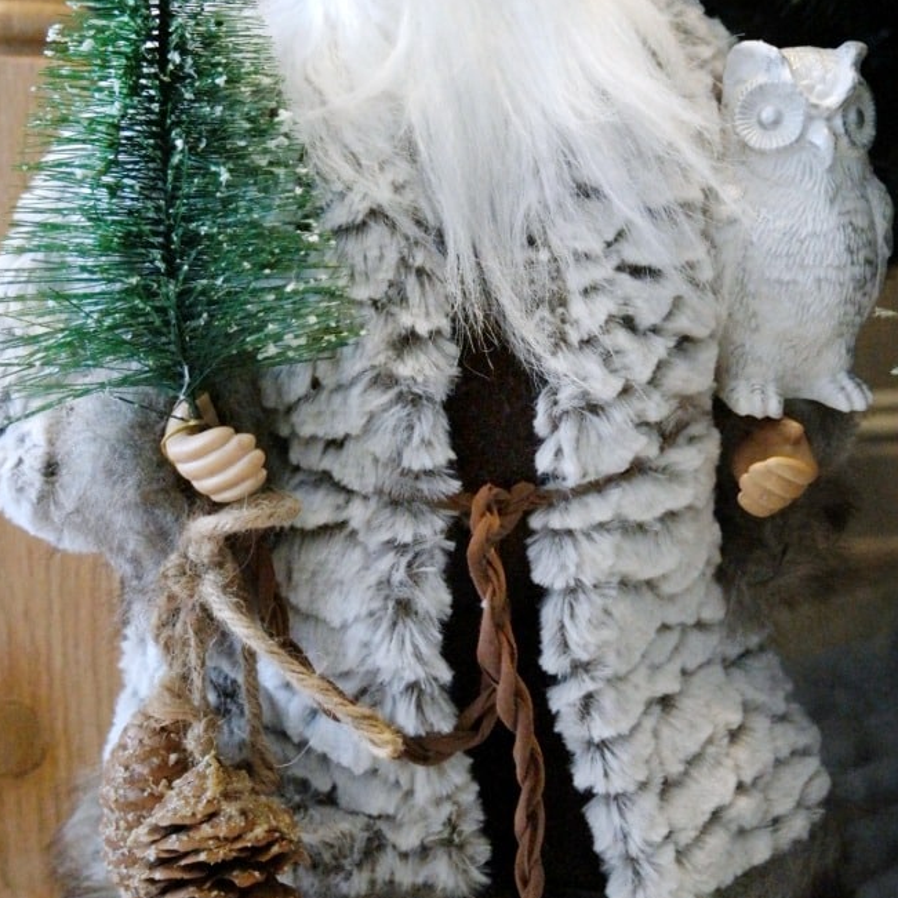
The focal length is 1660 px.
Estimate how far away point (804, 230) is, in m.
0.459
